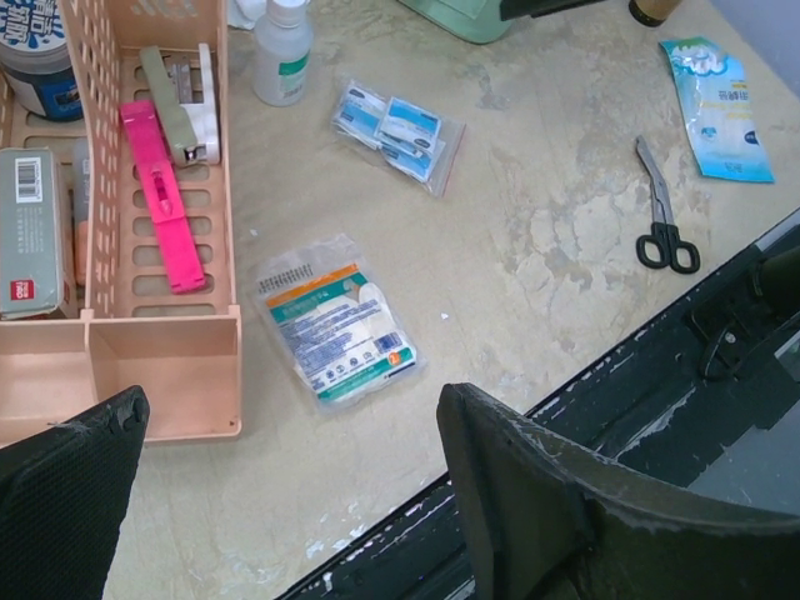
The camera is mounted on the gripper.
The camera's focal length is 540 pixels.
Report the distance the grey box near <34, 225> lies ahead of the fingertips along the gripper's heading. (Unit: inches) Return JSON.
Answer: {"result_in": 7}
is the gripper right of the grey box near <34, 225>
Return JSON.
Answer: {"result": true}
